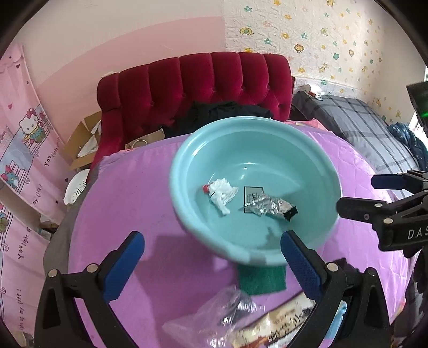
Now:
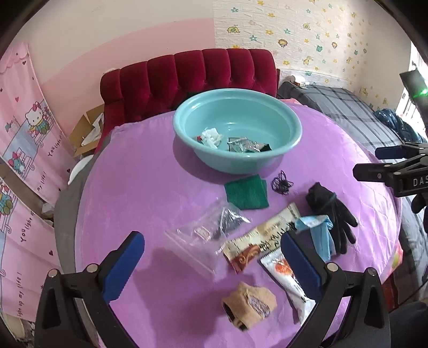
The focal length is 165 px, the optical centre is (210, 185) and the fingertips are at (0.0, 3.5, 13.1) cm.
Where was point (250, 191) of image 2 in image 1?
[266, 274]
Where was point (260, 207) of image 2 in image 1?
[275, 290]
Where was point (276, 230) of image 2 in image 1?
[289, 317]
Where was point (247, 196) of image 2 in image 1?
[263, 279]
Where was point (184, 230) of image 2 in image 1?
[187, 320]
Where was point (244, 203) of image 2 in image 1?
[258, 288]
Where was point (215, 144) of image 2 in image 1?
[227, 203]
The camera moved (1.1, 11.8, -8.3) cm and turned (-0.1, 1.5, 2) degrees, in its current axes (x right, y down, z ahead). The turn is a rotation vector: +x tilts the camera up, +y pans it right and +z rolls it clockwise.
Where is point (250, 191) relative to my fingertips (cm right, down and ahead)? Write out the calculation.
In image 1: (266, 274)
Lens distortion: too large to triangulate
Depth by eye ~ 29.8 cm
Right of the camera = (x - centre x) * depth / focal length = (250 - 210) * 29.8 / 165 = 7.2 cm
Down from the camera = (y - centre y) * depth / focal length = (191 - 185) * 29.8 / 165 = 1.1 cm
Offset = (right, down, depth) - fingertips = (7.2, 1.1, 29.8) - (0.0, 3.5, 13.1) = (7.2, -2.4, 16.7) cm
Between the fingers? no
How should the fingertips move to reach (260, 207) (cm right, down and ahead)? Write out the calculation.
In image 1: (275, 290)
Lens distortion: too large to triangulate
Depth by eye ~ 28.4 cm
Right of the camera ~ 8.8 cm
Down from the camera ~ 4.0 cm
Offset = (right, down, depth) - fingertips = (8.8, 4.0, 28.4) - (0.0, 3.5, 13.1) = (8.8, 0.5, 15.3) cm
Between the fingers? no
